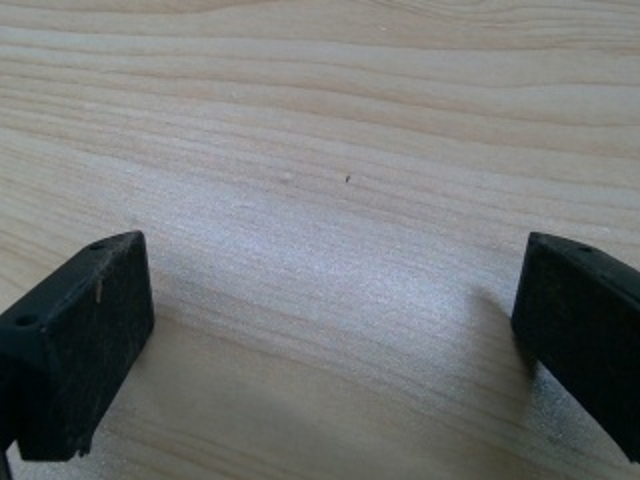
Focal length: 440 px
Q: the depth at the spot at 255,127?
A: 12.4 centimeters
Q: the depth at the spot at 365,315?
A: 10.1 centimeters
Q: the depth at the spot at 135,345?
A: 8.3 centimeters
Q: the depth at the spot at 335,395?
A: 9.3 centimeters
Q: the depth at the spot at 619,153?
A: 12.6 centimeters
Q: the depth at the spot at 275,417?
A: 9.0 centimeters
